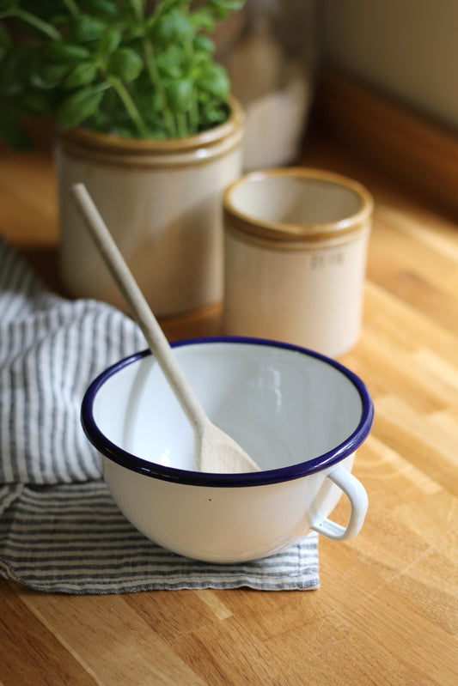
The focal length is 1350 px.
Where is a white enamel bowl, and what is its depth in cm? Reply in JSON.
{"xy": [259, 417], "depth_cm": 81.6}
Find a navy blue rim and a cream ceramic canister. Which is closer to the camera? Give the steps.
Navy blue rim: at (225, 478), depth ≈ 67.7 cm
Cream ceramic canister: at (149, 212), depth ≈ 96.5 cm
Depths: 67.7 < 96.5
Closer: navy blue rim
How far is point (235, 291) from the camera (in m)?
0.94
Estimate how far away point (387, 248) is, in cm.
111.9
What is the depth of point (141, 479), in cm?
69.2
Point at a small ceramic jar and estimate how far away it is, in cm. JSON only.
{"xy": [296, 258], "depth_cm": 90.6}
